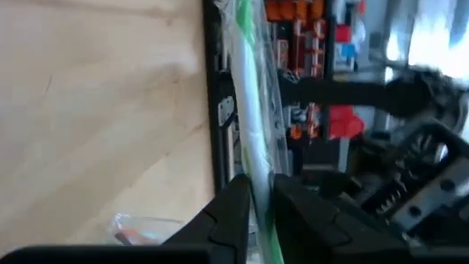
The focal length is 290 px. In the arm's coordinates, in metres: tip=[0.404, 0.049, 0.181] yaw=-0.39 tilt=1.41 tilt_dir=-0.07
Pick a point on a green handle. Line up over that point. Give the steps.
Green handle: pixel (257, 188)
Where the gripper would land: left of the image
Error right in the image ≈ -0.009 m, after correcting for the viewing angle (in raw pixels, the point is right of the landing spot)
Error up in the image ≈ 0.000 m
Image right, in the arm's axes = (cos(yaw), sin(yaw)) = (cos(-0.39), sin(-0.39)) = (0.925, -0.380)
Image up, in the arm's axes = (-sin(yaw), cos(yaw)) = (0.380, 0.925)
Move = error right · image right + error up · image up = -0.009 · (0.925, -0.380) + 0.000 · (0.380, 0.925) = (-0.008, 0.003) m
Target = tip + move = (0.404, 0.049) + (-0.008, 0.003) = (0.396, 0.052) m
Length of the move = √((-0.008)² + 0.003²) = 0.009 m
Already lined up (within 0.02 m)? 0.009 < 0.02, so yes
